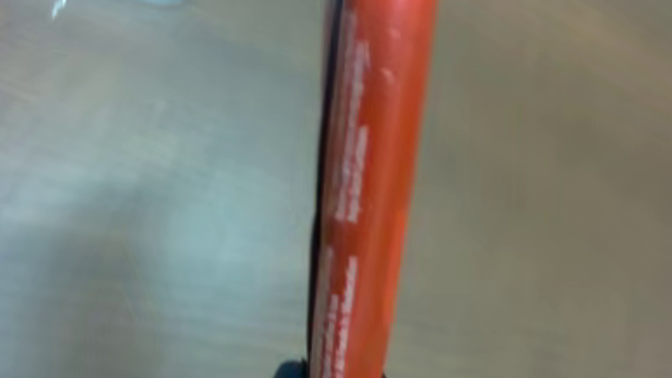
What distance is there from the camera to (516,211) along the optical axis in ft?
1.09

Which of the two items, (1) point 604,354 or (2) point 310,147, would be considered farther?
(1) point 604,354

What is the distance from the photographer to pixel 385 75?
0.07 metres

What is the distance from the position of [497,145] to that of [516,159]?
0.051ft

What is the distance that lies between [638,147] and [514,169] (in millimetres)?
108

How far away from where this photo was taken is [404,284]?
0.30 metres

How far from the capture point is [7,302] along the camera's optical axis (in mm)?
229

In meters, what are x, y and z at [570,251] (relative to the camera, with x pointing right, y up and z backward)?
(0.143, -0.038, -0.344)

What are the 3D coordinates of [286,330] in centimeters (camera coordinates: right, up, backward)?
(-2.4, -6.8, -27.1)

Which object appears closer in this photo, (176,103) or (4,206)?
(4,206)

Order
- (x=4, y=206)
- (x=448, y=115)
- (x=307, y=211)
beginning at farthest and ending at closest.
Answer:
1. (x=448, y=115)
2. (x=307, y=211)
3. (x=4, y=206)

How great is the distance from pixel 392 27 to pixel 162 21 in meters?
0.23

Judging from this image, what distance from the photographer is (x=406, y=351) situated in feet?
0.96

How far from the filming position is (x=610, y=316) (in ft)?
1.15

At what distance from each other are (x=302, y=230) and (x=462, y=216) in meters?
0.10

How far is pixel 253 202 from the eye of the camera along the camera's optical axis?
0.27 m

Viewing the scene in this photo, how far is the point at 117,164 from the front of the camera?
252 millimetres

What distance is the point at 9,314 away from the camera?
0.23m

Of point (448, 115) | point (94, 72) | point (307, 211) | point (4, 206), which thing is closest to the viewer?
point (4, 206)

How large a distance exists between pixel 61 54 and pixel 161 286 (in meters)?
0.11

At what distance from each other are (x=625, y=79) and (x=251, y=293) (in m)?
0.29

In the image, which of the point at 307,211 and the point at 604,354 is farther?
the point at 604,354

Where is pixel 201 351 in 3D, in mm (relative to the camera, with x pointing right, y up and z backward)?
(-61, -73, -255)
